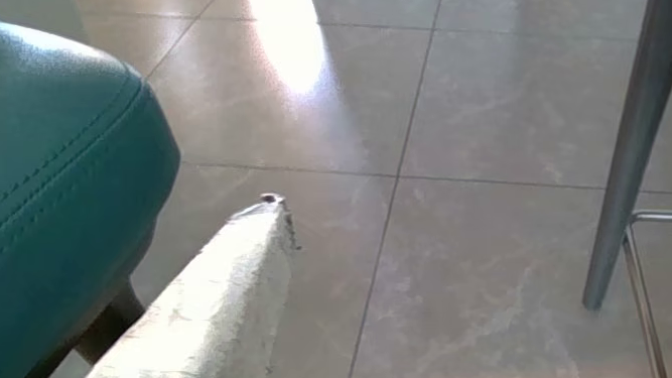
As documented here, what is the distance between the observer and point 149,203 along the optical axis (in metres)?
0.300

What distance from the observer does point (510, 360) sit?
0.840 m

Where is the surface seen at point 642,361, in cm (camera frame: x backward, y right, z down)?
(-80.7, 41.1, 23.1)

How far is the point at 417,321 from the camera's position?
3.006 feet

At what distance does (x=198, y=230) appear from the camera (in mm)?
1134

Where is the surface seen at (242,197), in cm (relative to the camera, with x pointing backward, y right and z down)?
(-119.3, -15.6, 1.6)

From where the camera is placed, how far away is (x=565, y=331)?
86.4 centimetres

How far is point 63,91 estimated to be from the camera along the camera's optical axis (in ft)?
0.910

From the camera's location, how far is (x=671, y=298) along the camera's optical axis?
0.880m

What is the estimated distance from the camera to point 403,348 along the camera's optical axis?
2.904 ft

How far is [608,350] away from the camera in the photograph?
2.721ft
